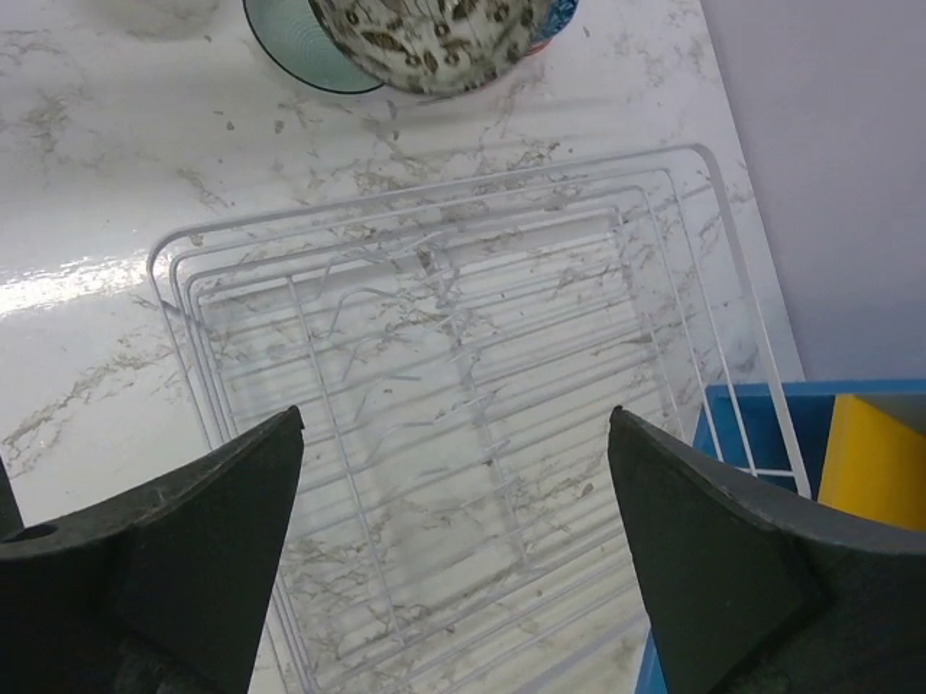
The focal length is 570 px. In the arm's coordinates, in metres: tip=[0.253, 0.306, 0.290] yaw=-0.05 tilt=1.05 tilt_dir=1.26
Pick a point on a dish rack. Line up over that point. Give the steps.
Dish rack: at (455, 331)
Where the gripper would land: (292, 425)
Offset right in the picture ≈ 0.124 m
Offset up in the picture ≈ 0.074 m
Picture right, in the arm's axes = (cos(yaw), sin(yaw)) = (cos(-0.05), sin(-0.05)) = (0.999, -0.050)
Picture up, in the arm's axes = (-sin(yaw), cos(yaw)) = (0.050, 0.999)
Move = offset right * picture right + offset up * picture up = 0.124 * (0.999, -0.050) + 0.074 * (0.050, 0.999) = (0.128, 0.068) m
Goal = tip + move = (0.253, 0.306) + (0.128, 0.068) = (0.381, 0.374) m
Length of the move = sqrt(0.128^2 + 0.068^2) = 0.145 m
Lined up to begin with (within 0.02 m)? 0.145 >= 0.02, so no
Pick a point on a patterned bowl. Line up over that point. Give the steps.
Patterned bowl: at (426, 46)
Where the gripper would land: (292, 425)
Offset right in the picture ≈ 0.036 m
Offset up in the picture ≈ 0.195 m
Picture right, in the arm's axes = (cos(yaw), sin(yaw)) = (cos(-0.05), sin(-0.05)) = (0.999, -0.050)
Picture up, in the arm's axes = (-sin(yaw), cos(yaw)) = (0.050, 0.999)
Move = offset right * picture right + offset up * picture up = 0.036 * (0.999, -0.050) + 0.195 * (0.050, 0.999) = (0.046, 0.193) m
Goal = tip + move = (0.253, 0.306) + (0.046, 0.193) = (0.299, 0.499) m
Length of the move = sqrt(0.046^2 + 0.193^2) = 0.198 m
Lined up to begin with (within 0.02 m)? 0.198 >= 0.02, so no
